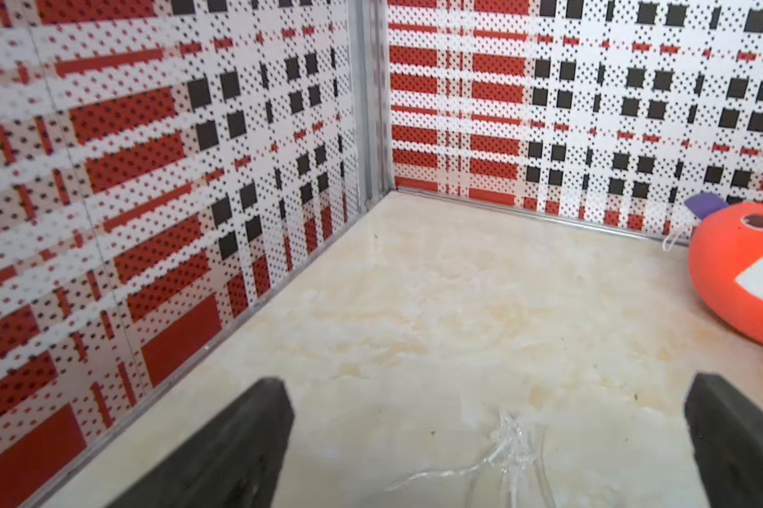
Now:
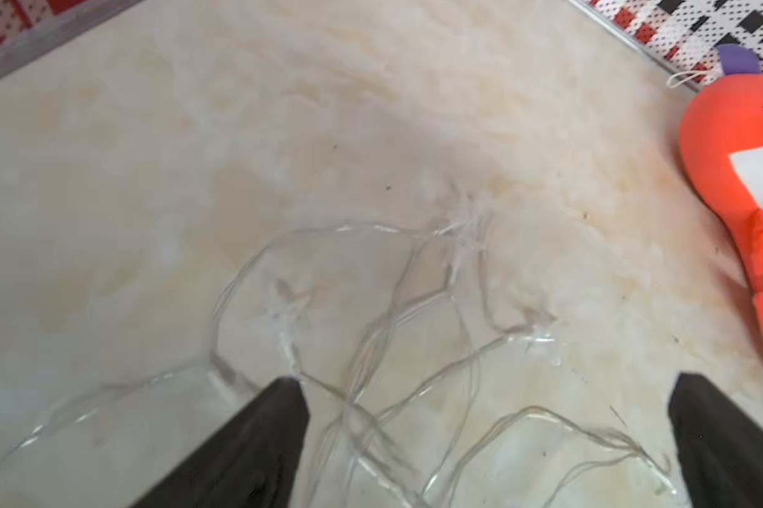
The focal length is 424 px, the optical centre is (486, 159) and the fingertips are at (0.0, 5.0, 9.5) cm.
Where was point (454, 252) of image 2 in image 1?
[509, 475]
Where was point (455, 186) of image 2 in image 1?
[495, 410]
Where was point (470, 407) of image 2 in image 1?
out of view
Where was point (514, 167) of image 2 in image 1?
[548, 374]
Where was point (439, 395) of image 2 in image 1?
out of view
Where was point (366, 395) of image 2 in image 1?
out of view
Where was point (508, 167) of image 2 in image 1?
[543, 375]
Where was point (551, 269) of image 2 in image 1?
[619, 466]
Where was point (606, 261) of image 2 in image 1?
[676, 438]
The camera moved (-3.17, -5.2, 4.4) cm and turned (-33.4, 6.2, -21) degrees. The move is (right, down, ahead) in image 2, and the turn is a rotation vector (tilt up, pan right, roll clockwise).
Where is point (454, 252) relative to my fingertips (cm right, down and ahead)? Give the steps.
Match in image 1: (509, 475)
Lens distortion: small, but non-square pixels can throw off triangulation
Estimated depth ~ 26.1 cm
Right of the camera ~ -1.9 cm
Down from the camera ~ 5.4 cm
From the fingertips = (right, down, depth) - fingertips = (-1.9, 5.4, 26.1) - (0.0, 5.0, 9.5) = (-1.9, 0.4, 16.6) cm
Would closing now pinch that exact spot? no
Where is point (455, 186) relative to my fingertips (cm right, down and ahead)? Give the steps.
Match in image 1: (495, 410)
Lens distortion: small, but non-square pixels can throw off triangulation
Estimated depth ~ 28.4 cm
Right of the camera = (x - centre x) * depth / focal length = (455 - 486) * 28.4 / 424 = -2.1 cm
Down from the camera = (y - centre y) * depth / focal length = (186 - 159) * 28.4 / 424 = 1.8 cm
From the fingertips = (right, down, depth) - fingertips = (-2.1, 1.8, 28.4) - (0.0, 5.0, 9.5) = (-2.1, -3.2, 18.9) cm
Would closing now pinch that exact spot? no
